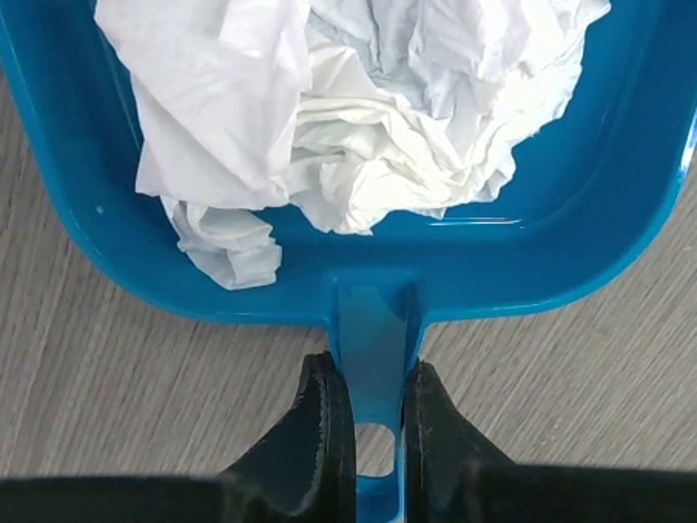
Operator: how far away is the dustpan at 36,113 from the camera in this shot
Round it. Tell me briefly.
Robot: Its depth is about 0.10 metres.
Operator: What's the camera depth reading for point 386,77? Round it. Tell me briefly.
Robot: Approximately 0.10 metres.
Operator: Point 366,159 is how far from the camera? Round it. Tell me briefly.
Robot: It's roughly 0.10 metres from the lens.
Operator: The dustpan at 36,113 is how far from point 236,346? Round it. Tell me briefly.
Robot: It comes to 0.08 metres.
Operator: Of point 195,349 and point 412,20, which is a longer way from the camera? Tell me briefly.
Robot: Point 195,349.
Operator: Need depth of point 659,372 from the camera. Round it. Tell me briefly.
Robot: It's roughly 0.19 metres from the lens.
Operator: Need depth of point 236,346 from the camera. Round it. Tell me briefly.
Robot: Its depth is about 0.16 metres.
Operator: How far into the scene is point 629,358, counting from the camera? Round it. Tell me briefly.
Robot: Depth: 0.18 metres.
